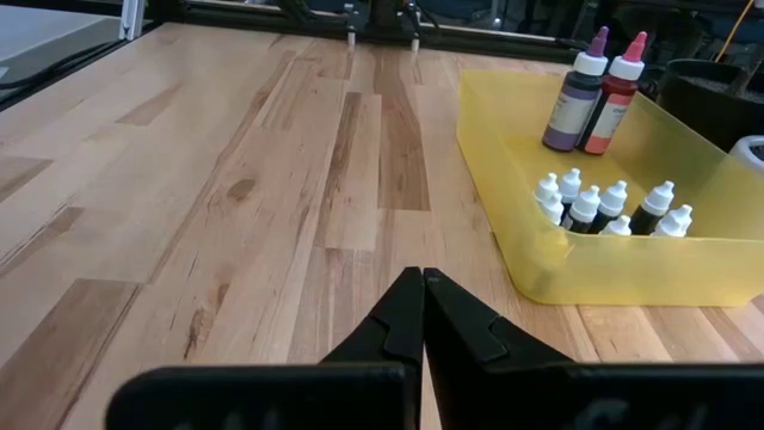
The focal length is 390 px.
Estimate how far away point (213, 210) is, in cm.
28.9
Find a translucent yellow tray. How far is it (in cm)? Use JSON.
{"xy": [571, 268], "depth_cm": 22.6}
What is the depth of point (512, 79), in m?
0.396
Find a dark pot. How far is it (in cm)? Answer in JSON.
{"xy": [725, 117], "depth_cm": 31.5}
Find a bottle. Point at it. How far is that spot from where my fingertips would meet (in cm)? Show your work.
Where the fingertips would meet: at (422, 282), depth ~ 10.9 cm
Bottle: at (581, 84), depth ~ 36.9 cm
Forward = object depth - fingertip depth = 36.9 - 10.9 = 26.0 cm
Right of the fingertips ~ 18.0 cm
Down from the fingertips ~ -14.6 cm
Total distance = sqrt(forward**2 + right**2 + down**2) = sqrt(26.0**2 + 18.0**2 + (-14.6)**2) = 34.8 cm
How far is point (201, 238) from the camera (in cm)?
26.6
